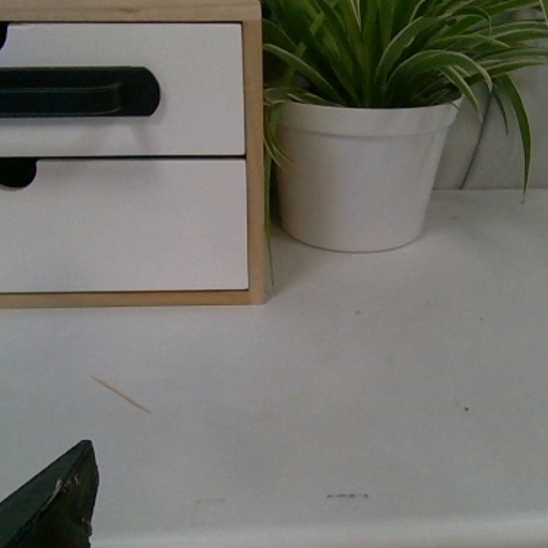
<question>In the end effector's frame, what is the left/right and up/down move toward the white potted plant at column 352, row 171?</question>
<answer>5.6 cm right, then 6.7 cm down.</answer>
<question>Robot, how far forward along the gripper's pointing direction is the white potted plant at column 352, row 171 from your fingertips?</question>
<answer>Around 42.4 cm.</answer>
